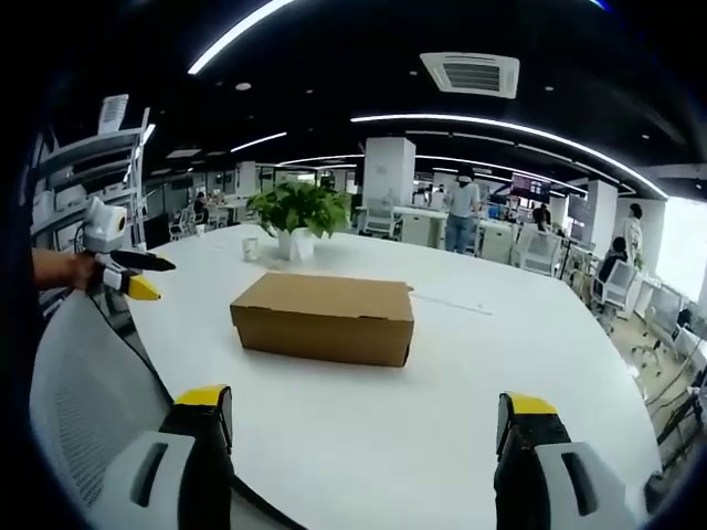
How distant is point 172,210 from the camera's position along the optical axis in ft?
14.780

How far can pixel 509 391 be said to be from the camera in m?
0.298

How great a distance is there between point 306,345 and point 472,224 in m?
2.862

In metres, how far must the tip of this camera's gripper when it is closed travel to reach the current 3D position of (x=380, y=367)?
0.251

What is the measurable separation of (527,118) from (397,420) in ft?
14.729

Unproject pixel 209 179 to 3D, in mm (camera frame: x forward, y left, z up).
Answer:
(5138, 4425, 3019)

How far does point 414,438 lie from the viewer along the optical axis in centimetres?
23.8

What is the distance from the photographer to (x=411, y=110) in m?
3.291

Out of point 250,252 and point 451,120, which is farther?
point 451,120

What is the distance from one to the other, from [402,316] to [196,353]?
0.378 m

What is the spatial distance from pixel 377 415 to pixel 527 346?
36.9 centimetres

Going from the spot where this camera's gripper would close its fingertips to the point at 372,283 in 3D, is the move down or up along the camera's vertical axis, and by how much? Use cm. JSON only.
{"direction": "up", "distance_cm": 5.8}

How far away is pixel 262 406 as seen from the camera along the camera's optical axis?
0.267m

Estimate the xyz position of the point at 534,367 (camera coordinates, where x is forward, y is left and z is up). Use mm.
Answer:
(344, -330, -160)

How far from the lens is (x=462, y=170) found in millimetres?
2492

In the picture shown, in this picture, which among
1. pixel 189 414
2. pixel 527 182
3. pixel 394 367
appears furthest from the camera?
pixel 527 182

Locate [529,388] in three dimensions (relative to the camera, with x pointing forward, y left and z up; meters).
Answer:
(0.297, -0.284, -0.178)

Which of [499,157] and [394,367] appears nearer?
[394,367]

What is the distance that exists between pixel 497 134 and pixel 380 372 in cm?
564.6

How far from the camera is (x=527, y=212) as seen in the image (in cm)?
278.5

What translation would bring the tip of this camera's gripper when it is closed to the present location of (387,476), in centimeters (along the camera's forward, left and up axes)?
(6.2, -1.4, -15.3)

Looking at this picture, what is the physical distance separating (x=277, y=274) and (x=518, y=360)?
0.525 metres

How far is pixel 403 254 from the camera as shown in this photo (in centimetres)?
102.3

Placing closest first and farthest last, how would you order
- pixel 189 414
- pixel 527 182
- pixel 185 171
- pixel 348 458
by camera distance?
pixel 189 414, pixel 348 458, pixel 527 182, pixel 185 171

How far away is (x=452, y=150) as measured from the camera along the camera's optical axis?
5.204m

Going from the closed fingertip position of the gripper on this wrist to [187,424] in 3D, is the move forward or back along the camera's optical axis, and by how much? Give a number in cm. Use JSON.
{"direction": "back", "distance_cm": 7.0}
